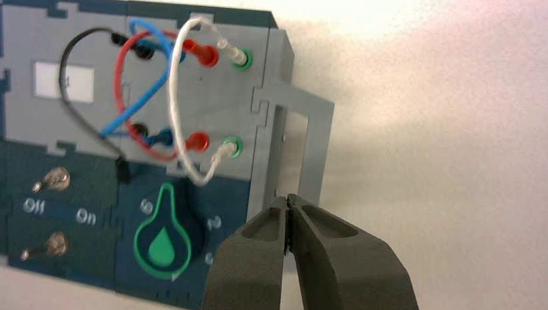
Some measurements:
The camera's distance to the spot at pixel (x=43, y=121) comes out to 21.0 centimetres.
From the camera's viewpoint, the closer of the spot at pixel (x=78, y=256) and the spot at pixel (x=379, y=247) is the spot at pixel (x=379, y=247).
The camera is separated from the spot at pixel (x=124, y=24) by 18.8 centimetres.
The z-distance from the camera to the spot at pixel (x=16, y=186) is 21.9 centimetres.
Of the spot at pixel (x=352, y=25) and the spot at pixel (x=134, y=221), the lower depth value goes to the spot at pixel (x=134, y=221).
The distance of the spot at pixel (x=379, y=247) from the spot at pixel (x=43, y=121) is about 24.5 centimetres.
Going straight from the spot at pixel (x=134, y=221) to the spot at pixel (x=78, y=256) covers 5.8 centimetres.
